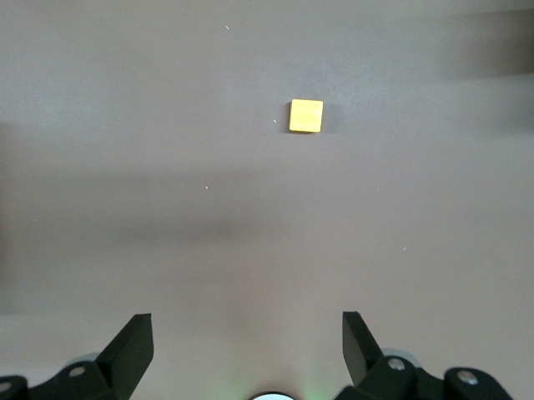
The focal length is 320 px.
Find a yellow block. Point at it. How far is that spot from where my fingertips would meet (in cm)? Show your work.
Where the fingertips would meet: pixel (247, 318), depth: about 16.4 cm
Yellow block: pixel (306, 112), depth: about 52.4 cm
Forward = object depth - fingertip depth = 52.4 - 16.4 = 36.0 cm
Right of the fingertips: about 7.2 cm
Down from the fingertips: about -20.5 cm
Total distance = sqrt(forward^2 + right^2 + down^2) = sqrt(36.0^2 + 7.2^2 + (-20.5)^2) = 42.0 cm
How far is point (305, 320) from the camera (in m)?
0.65
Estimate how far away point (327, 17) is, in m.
0.52
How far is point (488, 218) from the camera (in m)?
0.59
